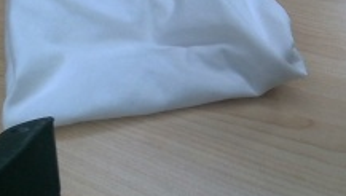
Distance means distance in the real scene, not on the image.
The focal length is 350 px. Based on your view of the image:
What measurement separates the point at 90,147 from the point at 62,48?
6.8 centimetres

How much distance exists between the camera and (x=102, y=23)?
225 millimetres

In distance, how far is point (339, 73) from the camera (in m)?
0.208

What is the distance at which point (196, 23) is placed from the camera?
0.202 metres

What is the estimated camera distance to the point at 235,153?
186mm

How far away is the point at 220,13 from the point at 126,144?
0.298 ft

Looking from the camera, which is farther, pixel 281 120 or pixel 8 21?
pixel 8 21

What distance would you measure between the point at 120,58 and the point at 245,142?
0.093 m

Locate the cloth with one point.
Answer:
(136, 23)

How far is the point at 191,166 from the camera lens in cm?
18.6

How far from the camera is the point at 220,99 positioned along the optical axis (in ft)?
0.678

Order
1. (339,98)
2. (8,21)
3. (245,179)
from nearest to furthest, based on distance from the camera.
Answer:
(245,179) < (339,98) < (8,21)

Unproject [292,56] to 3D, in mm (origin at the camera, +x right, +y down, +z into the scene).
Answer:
(66, -23, 190)

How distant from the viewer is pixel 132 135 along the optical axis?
202 millimetres

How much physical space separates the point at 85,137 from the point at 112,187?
0.122 feet

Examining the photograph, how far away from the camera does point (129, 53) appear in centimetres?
22.0

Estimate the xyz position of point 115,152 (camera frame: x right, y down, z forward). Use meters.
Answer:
(-0.033, 0.031, 0.197)

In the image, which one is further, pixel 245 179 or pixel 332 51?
pixel 332 51
